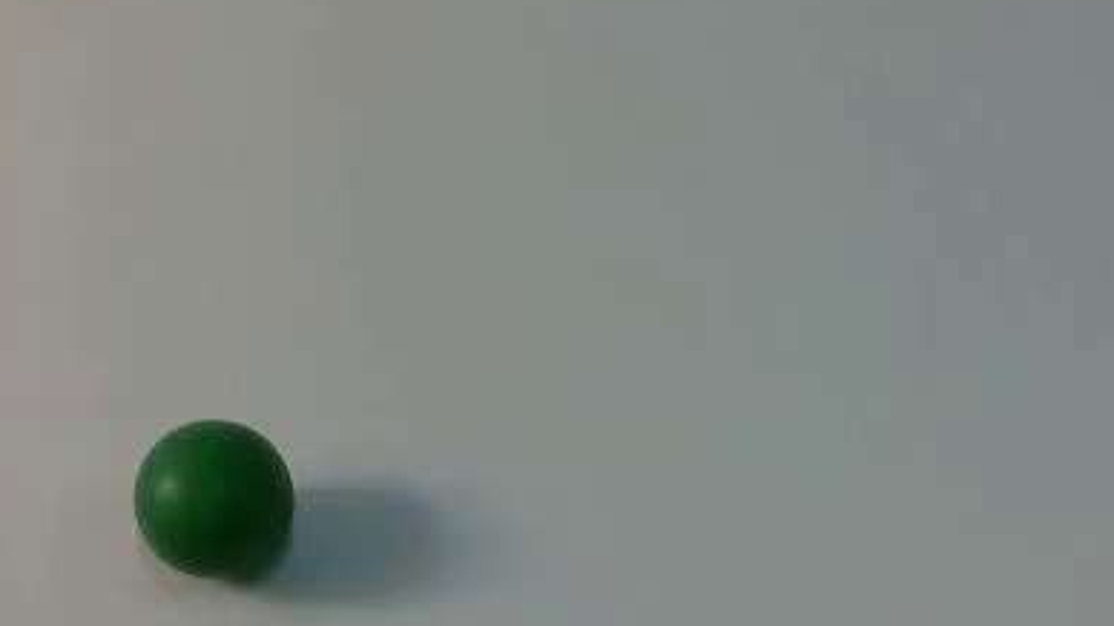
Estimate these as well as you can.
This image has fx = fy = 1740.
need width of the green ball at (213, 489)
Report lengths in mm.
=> roughly 41 mm
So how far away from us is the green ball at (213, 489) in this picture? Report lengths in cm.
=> roughly 45.3 cm
